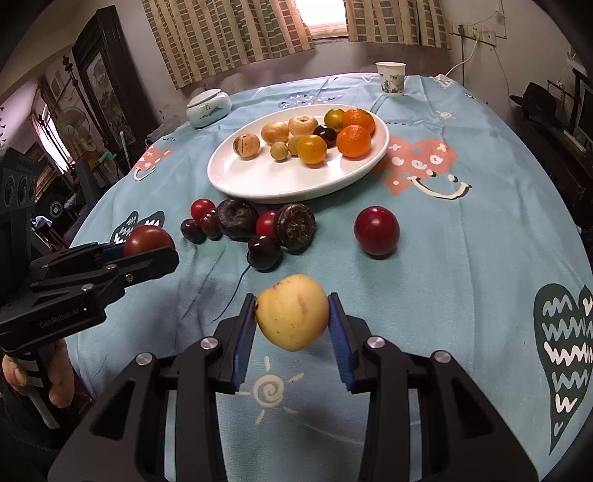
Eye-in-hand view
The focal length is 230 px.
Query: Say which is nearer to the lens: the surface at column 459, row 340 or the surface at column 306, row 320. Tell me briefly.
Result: Pretty sure it's the surface at column 306, row 320.
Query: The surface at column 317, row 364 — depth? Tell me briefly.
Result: Looks like 14.3 cm.
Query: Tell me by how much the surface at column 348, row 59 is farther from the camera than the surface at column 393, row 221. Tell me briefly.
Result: 66.3 cm, approximately.
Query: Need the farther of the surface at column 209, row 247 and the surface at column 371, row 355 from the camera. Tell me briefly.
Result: The surface at column 209, row 247, by depth.
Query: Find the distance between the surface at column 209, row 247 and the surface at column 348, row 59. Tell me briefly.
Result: That's roughly 114.4 cm.
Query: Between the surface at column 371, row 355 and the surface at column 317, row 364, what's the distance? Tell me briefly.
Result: Straight line: 8.5 cm.
